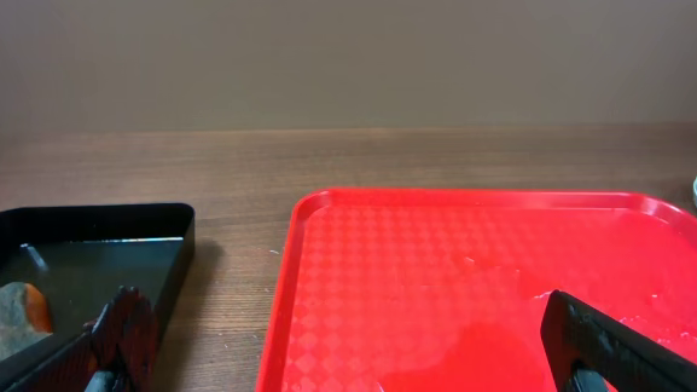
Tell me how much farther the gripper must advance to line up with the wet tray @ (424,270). 0.203 m
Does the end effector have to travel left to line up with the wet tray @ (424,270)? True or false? False
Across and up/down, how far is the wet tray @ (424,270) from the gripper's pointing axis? 0.067 m to the right / 0.155 m down
